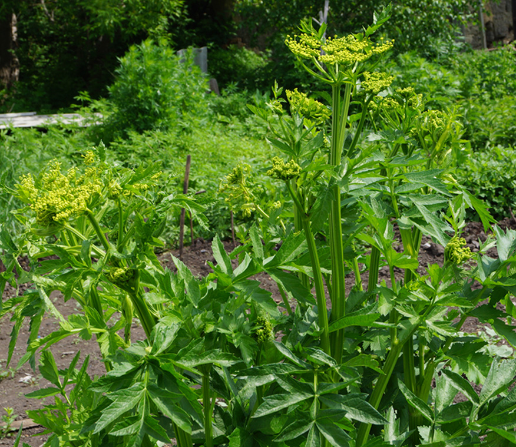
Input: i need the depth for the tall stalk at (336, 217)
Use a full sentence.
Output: The image puts the tall stalk at (336, 217) at a depth of 1.66 m.
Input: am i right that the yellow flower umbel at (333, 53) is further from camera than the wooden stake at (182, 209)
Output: No
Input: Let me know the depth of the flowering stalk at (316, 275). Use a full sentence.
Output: From where the picture was taken, the flowering stalk at (316, 275) is about 1.63 m away.
